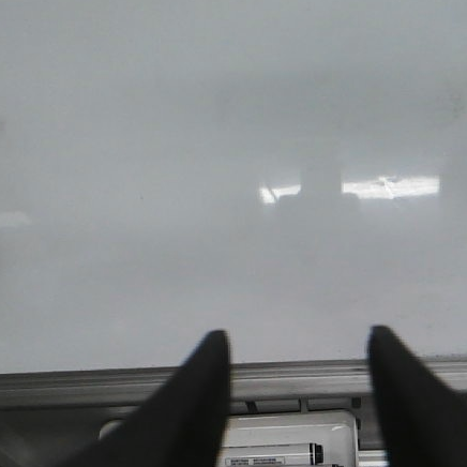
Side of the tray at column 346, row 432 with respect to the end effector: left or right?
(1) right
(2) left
1

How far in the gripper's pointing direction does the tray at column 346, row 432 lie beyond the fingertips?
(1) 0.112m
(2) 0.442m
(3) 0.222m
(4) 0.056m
3

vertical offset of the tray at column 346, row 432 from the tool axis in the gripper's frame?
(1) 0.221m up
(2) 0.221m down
2

